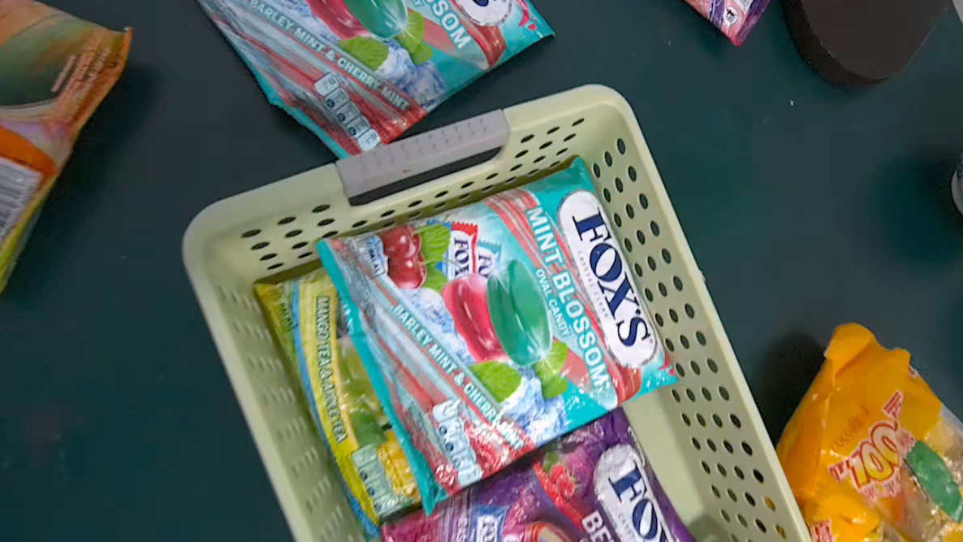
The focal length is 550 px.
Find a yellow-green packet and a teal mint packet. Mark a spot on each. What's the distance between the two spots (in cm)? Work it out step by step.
Yellow-green packet: at (332, 386), depth: about 26.7 cm
Teal mint packet: at (508, 327), depth: about 27.5 cm
Offset across the image: about 8.9 cm
Depth offset = 27.5 - 26.7 = 0.8 cm
Straight-line distance = sqrt(offset across the image^2 + depth offset^2) = sqrt(8.9^2 + 0.8^2) = 8.9 cm
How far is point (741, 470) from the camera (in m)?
0.29
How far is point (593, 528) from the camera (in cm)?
29.3
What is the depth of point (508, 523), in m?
0.28
